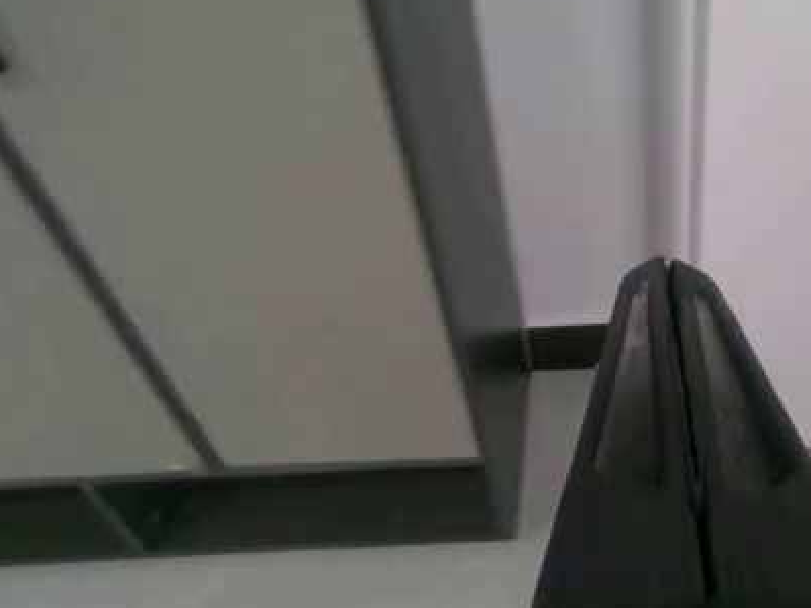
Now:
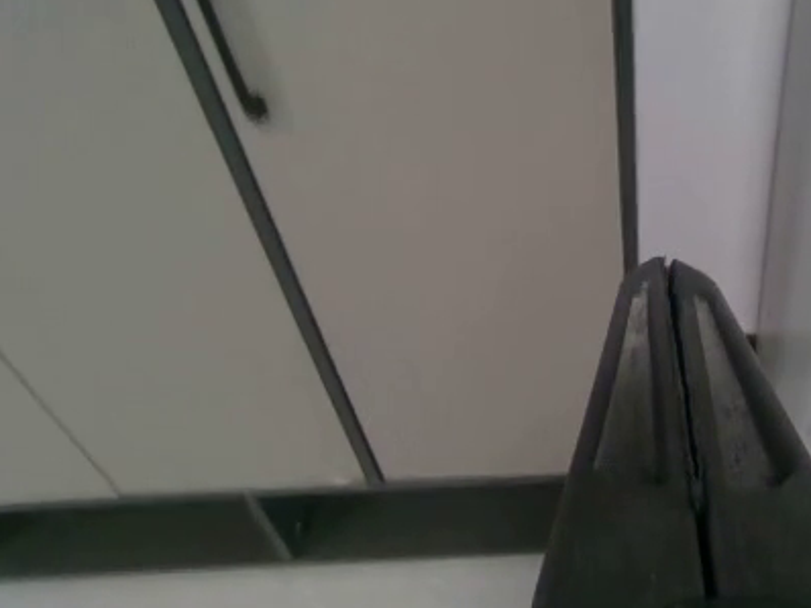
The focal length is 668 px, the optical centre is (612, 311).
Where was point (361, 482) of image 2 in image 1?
[200, 468]
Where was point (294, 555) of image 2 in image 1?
[149, 547]
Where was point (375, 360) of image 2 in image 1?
[185, 341]
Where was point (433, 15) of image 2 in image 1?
out of view
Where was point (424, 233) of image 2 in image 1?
[204, 205]
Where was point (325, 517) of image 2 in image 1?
[187, 509]
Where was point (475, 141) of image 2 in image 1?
[235, 106]
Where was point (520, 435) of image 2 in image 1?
[353, 421]
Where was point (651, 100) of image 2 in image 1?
[509, 78]
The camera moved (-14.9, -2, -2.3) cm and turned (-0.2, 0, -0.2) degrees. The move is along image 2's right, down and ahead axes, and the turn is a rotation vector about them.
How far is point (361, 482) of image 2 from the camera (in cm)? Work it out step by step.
In image 1: (200, 468)
Lens distortion: small
Without the rotation = (200, 468) rotated by (0.2, 0, 0.2) degrees = (200, 464)
Shift in x = 200 - 361 = -161 px
Pixels from centre = 200 - 612 = -412 px
Depth = (focal length · move right - pixels from centre · move ahead) / shift = (668 · (-14.9) - (-412) · (-2.3)) / (-161) = (-9953.2 - 947.6) / (-161) = -10900.8 / (-161) = 67.7 cm
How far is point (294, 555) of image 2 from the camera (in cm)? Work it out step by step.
In image 1: (149, 547)
Lens distortion: small
Without the rotation = (149, 547) rotated by (0.2, 0, 0.2) degrees = (149, 543)
Shift in x = 149 - 294 = -145 px
Pixels from centre = 149 - 612 = -463 px
Depth = (focal length · move right - pixels from centre · move ahead) / shift = (668 · (-14.9) - (-463) · (-2.3)) / (-145) = (-9953.2 - 1064.9) / (-145) = -11018.1 / (-145) = 76.0 cm
